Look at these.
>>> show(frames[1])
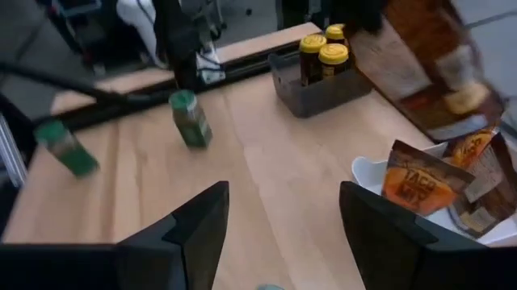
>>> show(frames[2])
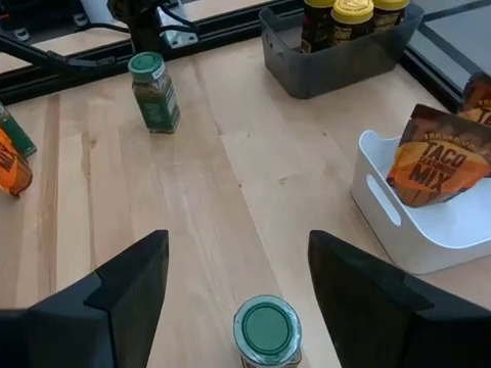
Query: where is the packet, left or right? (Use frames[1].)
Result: right
